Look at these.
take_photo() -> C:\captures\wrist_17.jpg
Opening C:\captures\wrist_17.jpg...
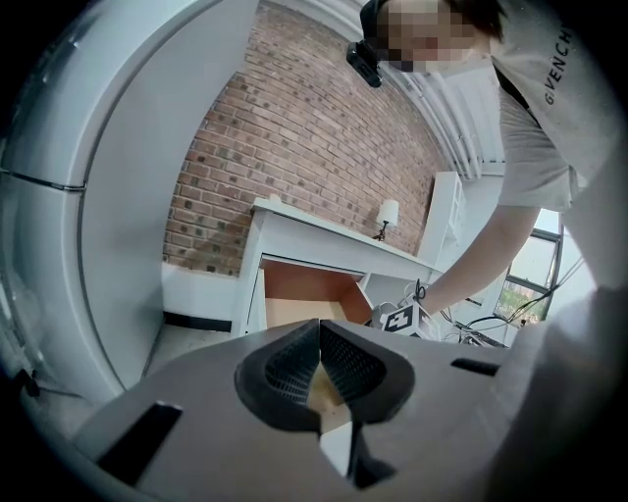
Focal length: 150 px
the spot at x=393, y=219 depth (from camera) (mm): 991
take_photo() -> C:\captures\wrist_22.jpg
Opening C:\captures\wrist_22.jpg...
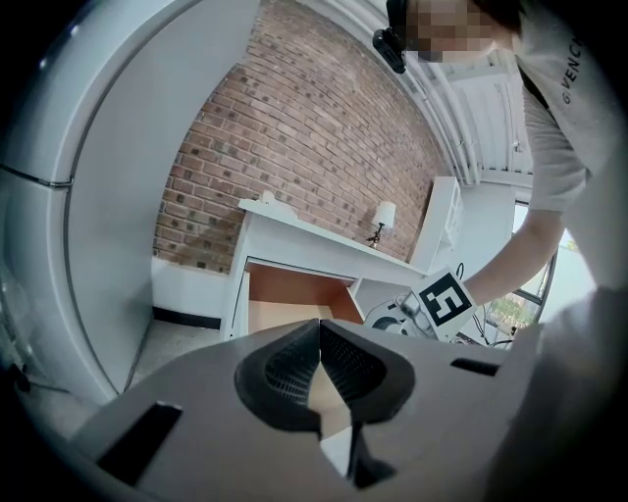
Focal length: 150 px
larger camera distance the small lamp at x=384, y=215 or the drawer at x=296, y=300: small lamp
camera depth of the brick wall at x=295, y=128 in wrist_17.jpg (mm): 701
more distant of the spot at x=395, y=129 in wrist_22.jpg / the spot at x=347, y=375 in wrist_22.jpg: spot at x=395, y=129 in wrist_22.jpg
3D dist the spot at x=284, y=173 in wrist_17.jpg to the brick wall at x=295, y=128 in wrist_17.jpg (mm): 283
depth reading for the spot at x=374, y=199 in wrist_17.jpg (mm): 1092
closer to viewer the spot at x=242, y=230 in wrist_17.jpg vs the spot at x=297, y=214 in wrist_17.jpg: spot at x=297, y=214 in wrist_17.jpg
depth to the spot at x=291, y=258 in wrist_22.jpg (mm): 291
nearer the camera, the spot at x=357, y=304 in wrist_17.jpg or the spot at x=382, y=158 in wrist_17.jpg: spot at x=357, y=304 in wrist_17.jpg
